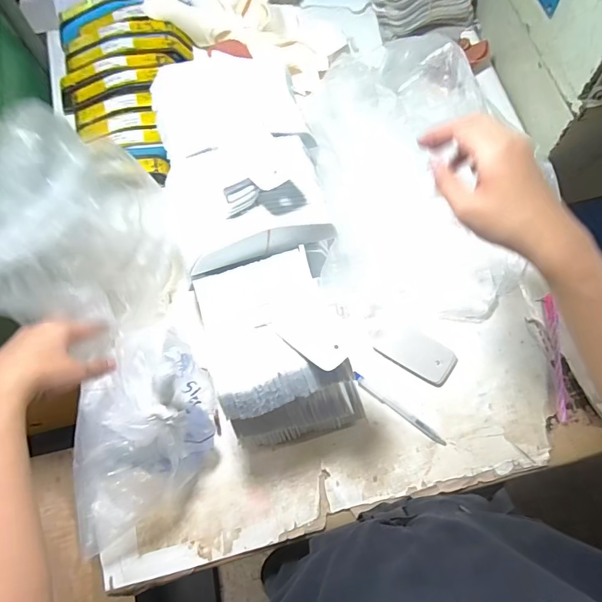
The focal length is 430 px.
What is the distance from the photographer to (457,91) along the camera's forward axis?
2.008 ft

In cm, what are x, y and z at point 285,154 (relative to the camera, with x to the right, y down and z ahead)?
(-1.8, -18.4, 56.1)

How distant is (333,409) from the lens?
47.9 cm

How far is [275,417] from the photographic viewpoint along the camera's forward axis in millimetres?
482

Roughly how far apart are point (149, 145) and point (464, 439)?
629 mm

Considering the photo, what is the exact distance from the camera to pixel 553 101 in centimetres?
59.8

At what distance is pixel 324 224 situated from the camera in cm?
52.1

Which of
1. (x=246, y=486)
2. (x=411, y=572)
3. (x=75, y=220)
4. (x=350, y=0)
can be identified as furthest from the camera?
(x=350, y=0)

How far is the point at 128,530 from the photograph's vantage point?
0.544 metres

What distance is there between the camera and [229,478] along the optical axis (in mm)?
551

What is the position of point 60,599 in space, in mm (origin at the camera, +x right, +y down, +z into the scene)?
(-656, 821, 1207)

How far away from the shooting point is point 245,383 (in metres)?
0.436

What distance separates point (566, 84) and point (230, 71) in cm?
44.6

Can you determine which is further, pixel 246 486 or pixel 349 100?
pixel 349 100

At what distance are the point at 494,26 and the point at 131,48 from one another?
59.9cm

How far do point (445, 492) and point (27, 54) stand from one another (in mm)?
979

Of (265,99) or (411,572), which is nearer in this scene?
(411,572)

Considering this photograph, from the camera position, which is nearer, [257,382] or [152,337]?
[257,382]

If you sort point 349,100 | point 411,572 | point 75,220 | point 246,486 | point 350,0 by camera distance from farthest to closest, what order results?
point 350,0
point 349,100
point 246,486
point 75,220
point 411,572

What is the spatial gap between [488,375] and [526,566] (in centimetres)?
29.3

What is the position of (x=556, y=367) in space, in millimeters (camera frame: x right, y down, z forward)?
(335, 87, 538)

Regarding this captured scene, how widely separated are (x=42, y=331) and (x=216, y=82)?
381 millimetres

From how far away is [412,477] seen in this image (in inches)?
20.43
